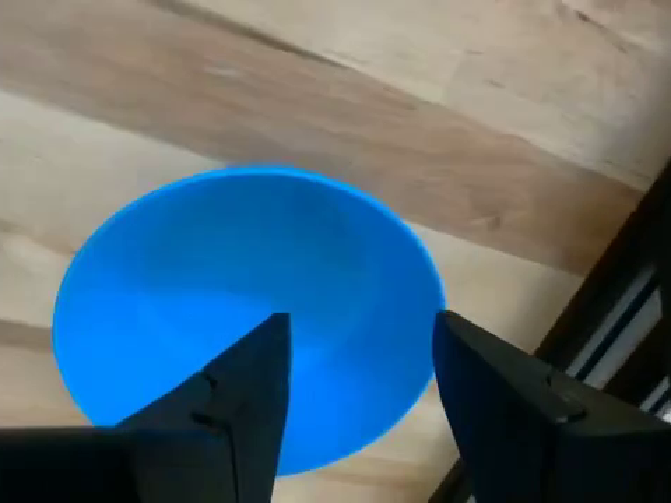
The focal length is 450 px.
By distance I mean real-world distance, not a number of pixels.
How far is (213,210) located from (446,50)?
0.324 ft

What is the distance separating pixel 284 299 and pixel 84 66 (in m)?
0.108

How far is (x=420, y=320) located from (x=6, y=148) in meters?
0.157

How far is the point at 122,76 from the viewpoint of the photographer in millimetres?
144

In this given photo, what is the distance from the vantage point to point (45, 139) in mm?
149

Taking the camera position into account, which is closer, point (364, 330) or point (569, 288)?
point (364, 330)

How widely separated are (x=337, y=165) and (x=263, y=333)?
3.75 inches

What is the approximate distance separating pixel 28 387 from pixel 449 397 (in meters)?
0.189

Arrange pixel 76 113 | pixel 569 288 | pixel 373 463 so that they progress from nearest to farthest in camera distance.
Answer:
pixel 76 113
pixel 569 288
pixel 373 463

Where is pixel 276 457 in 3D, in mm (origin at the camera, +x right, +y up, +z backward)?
(-11, -39, -85)

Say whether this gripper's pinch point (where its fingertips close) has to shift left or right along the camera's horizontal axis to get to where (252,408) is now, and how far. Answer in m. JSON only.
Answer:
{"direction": "left", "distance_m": 0.020}

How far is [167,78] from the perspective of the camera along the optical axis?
147mm

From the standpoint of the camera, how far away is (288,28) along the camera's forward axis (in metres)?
0.146

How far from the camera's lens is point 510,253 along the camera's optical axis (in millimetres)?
205

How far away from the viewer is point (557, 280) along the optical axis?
0.709 feet

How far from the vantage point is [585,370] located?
23.4 cm

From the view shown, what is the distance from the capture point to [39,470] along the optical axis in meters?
0.035

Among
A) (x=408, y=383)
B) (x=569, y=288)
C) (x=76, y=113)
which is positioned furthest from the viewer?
(x=569, y=288)

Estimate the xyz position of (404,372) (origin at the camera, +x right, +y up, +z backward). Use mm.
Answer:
(27, -48, -181)

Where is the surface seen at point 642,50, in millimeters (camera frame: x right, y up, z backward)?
(113, 74, -169)

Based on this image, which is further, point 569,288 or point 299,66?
point 569,288

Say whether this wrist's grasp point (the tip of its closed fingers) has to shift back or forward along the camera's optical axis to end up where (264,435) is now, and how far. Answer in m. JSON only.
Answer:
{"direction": "back", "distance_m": 0.032}

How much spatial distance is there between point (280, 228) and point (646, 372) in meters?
0.209

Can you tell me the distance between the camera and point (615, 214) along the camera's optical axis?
203 mm

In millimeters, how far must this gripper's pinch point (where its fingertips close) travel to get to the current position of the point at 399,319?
73

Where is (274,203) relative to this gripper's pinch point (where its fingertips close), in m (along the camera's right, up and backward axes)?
(-0.030, 0.036, -0.053)

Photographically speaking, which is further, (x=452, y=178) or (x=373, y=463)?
(x=373, y=463)
